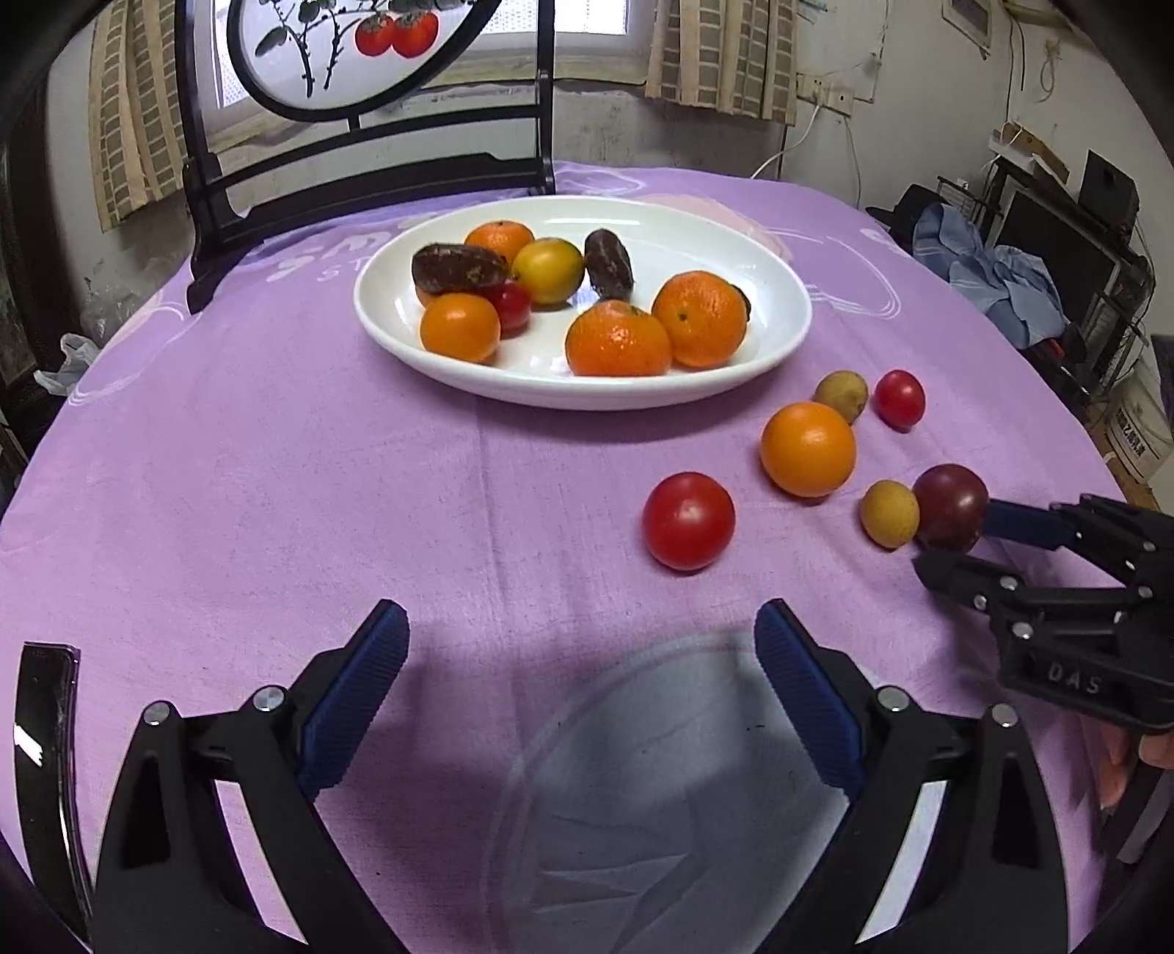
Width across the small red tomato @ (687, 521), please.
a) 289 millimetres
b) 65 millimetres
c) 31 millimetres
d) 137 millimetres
c
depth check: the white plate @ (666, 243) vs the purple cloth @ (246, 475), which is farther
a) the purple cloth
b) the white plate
b
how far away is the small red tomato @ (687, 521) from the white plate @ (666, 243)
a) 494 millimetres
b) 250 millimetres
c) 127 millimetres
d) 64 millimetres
b
